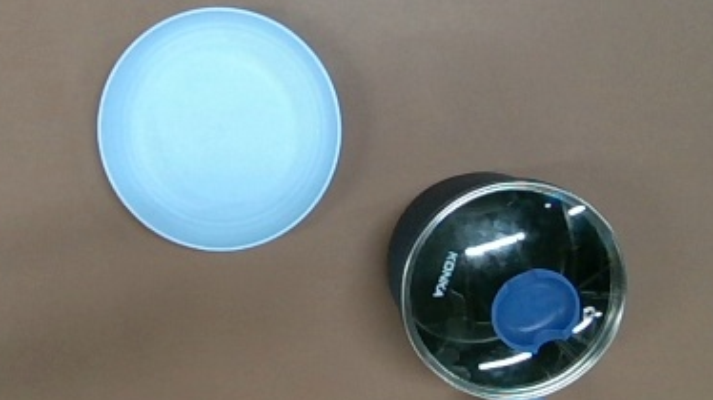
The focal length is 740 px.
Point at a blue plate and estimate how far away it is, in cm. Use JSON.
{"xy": [220, 128], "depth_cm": 62.8}
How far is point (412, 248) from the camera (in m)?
0.562
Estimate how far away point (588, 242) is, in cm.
55.0
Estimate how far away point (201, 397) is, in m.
0.663
